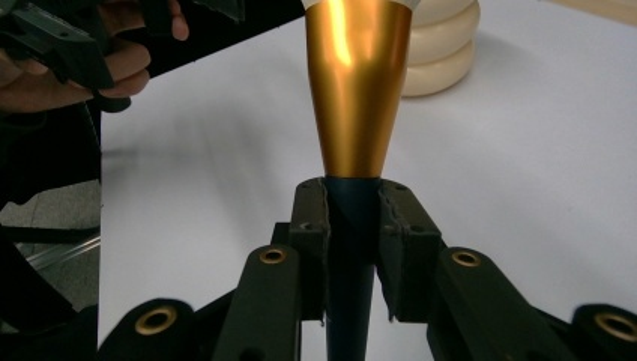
1. The surface at (585,324) and the surface at (155,182): which one is nearer to the camera?
The surface at (585,324).
2. which one closer to camera, the surface at (585,266) or the surface at (301,101)?
The surface at (585,266).
3. If I'm looking through this camera, how far away is the surface at (161,98)?
Approx. 39.8 cm.
4. Depth to the surface at (244,92), please.
Approx. 36.6 cm.
5. Work out how far the surface at (272,166) is from the camera's viewpoint.
Approx. 28.0 cm.
6. How far are the surface at (585,266) and the surface at (301,101) from each other?
Approx. 25.8 cm.
7. I'm wondering how far the surface at (272,166) is from the surface at (244,92).
Approx. 12.9 cm.
